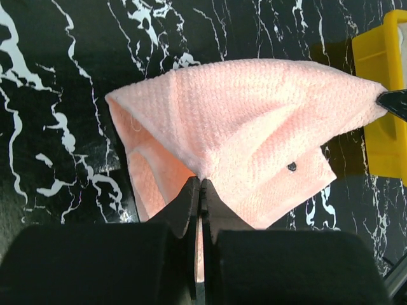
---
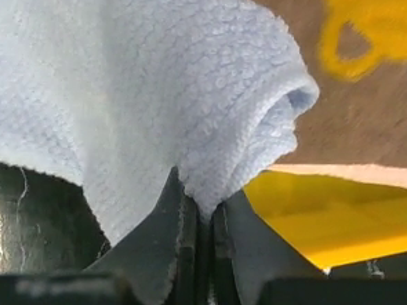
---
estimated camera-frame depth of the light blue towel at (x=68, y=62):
16.7 centimeters
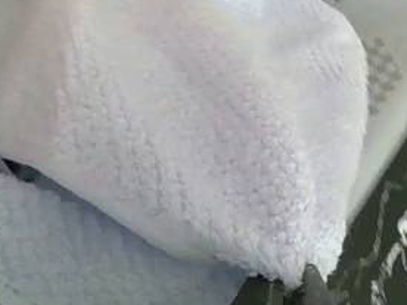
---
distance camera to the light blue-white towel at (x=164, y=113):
15.5 centimeters
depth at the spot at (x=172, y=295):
16.0 centimeters
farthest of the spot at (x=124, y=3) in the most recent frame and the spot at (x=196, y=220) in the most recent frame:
The spot at (x=124, y=3) in the most recent frame
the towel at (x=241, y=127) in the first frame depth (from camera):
18.0 centimeters
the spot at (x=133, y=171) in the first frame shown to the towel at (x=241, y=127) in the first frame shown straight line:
9.0 centimeters
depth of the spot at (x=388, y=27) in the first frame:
32.7 centimeters
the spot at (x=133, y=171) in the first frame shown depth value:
19.5 centimeters
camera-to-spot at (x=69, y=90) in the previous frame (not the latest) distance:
17.1 centimeters
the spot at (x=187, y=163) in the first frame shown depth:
15.2 centimeters
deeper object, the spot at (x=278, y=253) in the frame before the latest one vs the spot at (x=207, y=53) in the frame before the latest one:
The spot at (x=207, y=53) in the frame before the latest one
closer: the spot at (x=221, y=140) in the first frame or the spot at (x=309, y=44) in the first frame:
The spot at (x=221, y=140) in the first frame
